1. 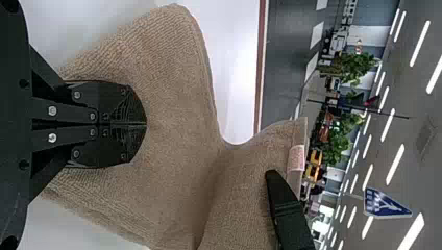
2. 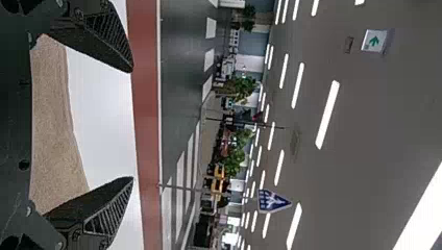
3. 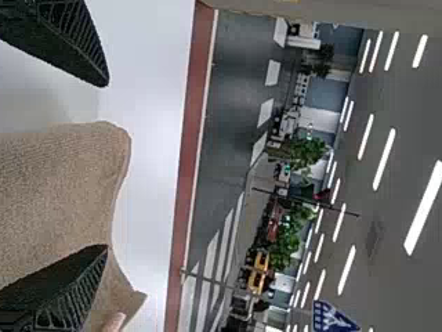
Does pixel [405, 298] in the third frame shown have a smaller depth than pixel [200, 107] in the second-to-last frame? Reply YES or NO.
YES
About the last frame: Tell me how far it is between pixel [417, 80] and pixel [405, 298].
Roughly 362.6cm
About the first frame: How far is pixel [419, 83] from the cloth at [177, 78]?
Roughly 717.1cm
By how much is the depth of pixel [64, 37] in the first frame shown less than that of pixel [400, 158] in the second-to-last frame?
200.4cm
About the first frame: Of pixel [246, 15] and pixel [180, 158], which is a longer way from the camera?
Pixel [246, 15]
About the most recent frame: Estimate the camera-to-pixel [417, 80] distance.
Roughly 507.6cm
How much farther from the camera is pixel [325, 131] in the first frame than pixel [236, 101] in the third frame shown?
301.1cm
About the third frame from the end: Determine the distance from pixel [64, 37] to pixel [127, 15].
Roughly 6.0cm
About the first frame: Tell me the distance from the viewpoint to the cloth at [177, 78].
Roughly 24.2cm
